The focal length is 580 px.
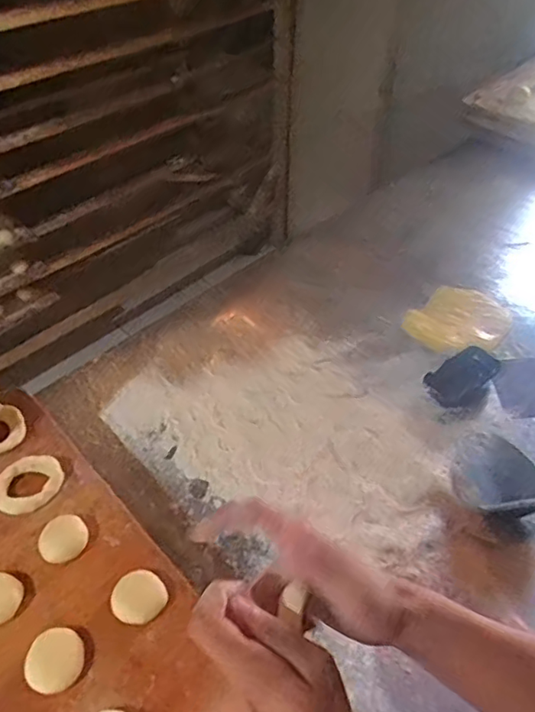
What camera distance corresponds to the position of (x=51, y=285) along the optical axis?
187.7 cm

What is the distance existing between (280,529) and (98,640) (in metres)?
0.223

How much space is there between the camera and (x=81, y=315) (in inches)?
80.32

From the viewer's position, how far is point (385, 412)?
0.733m

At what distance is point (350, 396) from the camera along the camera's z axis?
0.749m

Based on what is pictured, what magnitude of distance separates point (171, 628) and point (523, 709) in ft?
0.912

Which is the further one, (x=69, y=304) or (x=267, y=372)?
(x=69, y=304)

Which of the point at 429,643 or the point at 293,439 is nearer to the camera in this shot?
the point at 429,643

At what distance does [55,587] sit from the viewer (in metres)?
0.524

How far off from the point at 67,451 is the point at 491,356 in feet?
1.823

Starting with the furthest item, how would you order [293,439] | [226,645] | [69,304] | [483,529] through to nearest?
[69,304] > [293,439] > [483,529] > [226,645]

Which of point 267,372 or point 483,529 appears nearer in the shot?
point 483,529

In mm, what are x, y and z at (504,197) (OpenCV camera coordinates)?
(545, -364, 1299)

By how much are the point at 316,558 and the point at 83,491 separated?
0.312 m

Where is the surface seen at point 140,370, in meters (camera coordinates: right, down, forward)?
(-0.169, 0.019, 0.779)

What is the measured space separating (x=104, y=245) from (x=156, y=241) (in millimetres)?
373

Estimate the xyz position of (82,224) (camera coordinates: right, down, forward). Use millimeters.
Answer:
(-561, -400, 1770)

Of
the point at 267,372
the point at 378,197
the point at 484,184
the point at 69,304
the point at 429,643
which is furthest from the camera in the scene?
the point at 69,304

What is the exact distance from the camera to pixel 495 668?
38.0 cm

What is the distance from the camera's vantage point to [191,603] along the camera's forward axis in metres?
0.512

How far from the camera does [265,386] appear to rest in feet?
2.482

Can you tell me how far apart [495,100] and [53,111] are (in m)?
1.189

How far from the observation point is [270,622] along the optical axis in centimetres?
35.0
